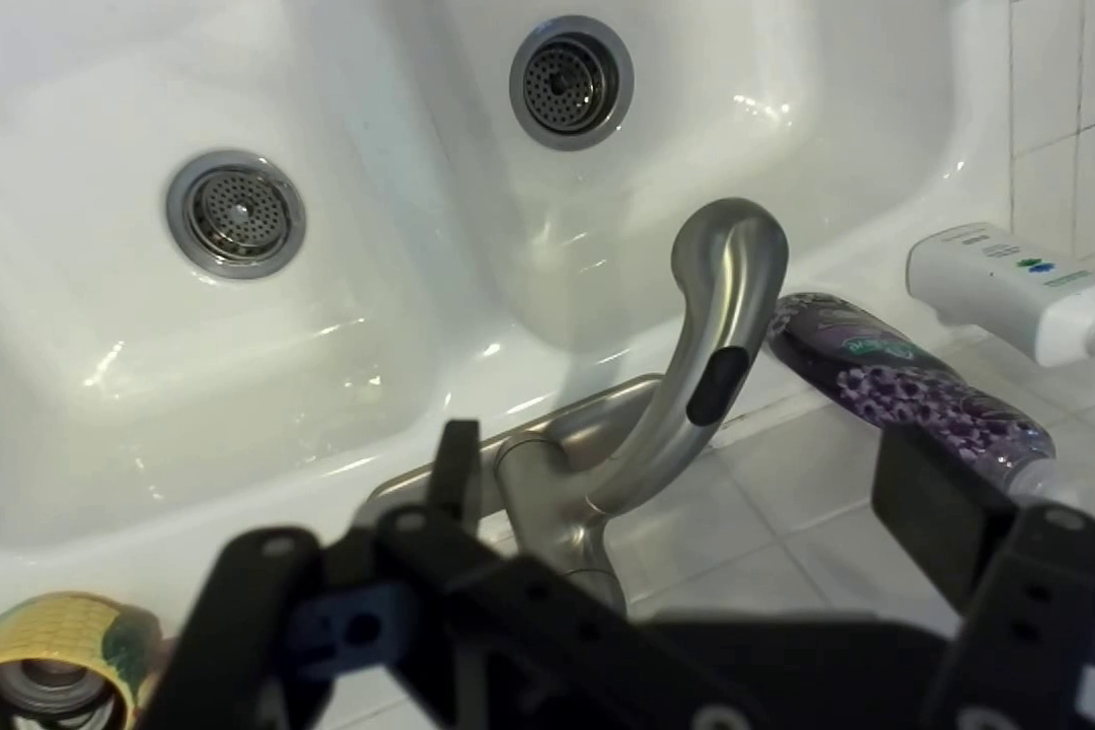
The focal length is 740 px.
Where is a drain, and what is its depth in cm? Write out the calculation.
Position in the image: (574, 74)
Endpoints: (511, 83), (633, 83)
Apparent size = 633 - 511 = 122 px
Real size ~ 11.2 cm
Depth = focal length * real size / apparent size = 740 * 11.2 / 122 = 67.9 cm
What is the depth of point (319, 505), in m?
0.56
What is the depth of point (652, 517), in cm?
57.0
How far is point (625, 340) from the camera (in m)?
0.57
